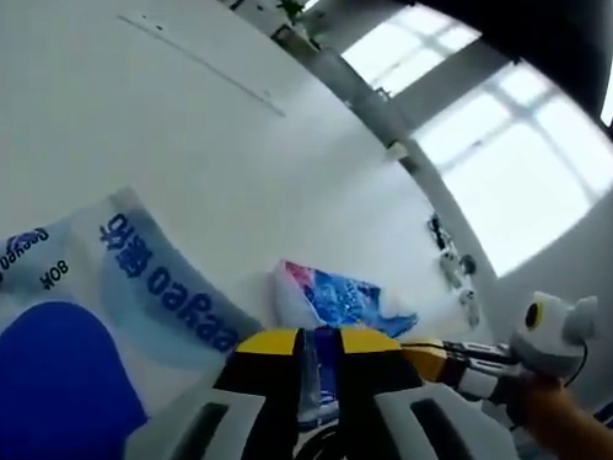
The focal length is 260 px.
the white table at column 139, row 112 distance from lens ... 15.1 cm
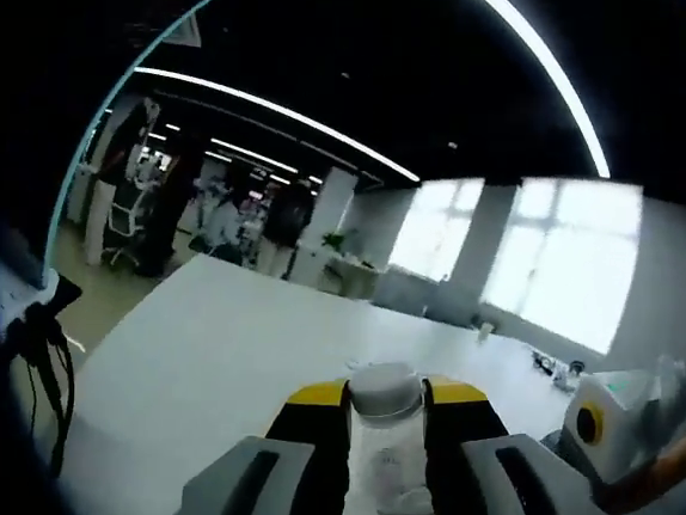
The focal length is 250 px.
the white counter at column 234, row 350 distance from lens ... 38.7 cm
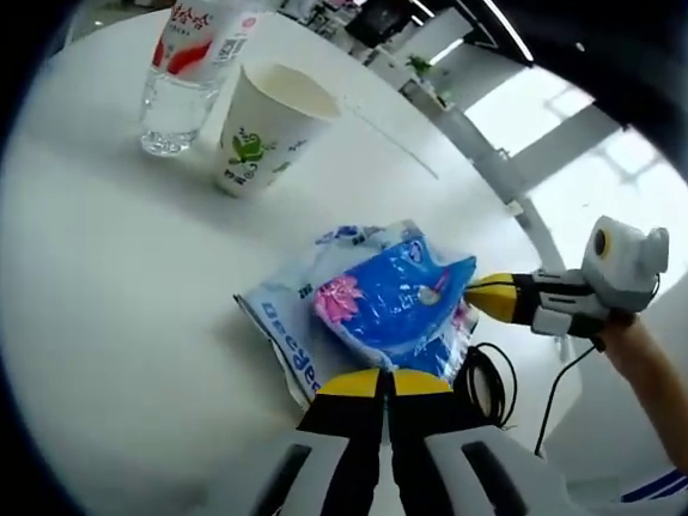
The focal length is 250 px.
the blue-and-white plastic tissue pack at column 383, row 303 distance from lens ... 15.7 cm
